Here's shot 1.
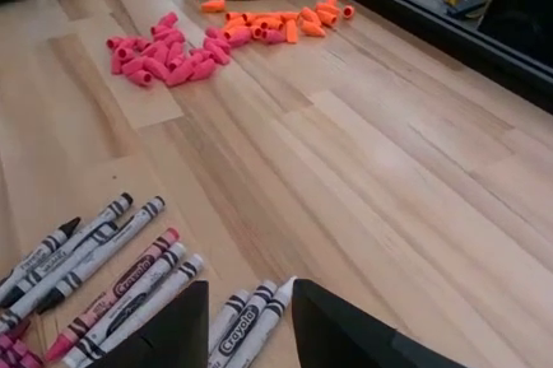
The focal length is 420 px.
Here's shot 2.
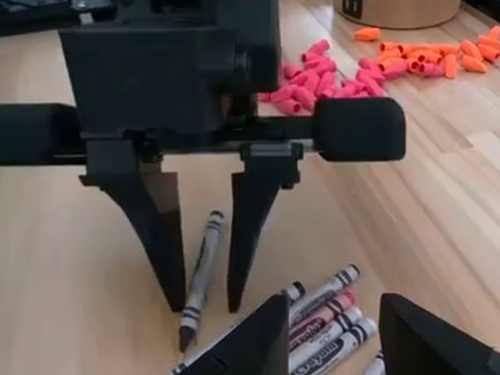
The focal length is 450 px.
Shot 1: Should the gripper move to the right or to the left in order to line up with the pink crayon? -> Left
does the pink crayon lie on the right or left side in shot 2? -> Right
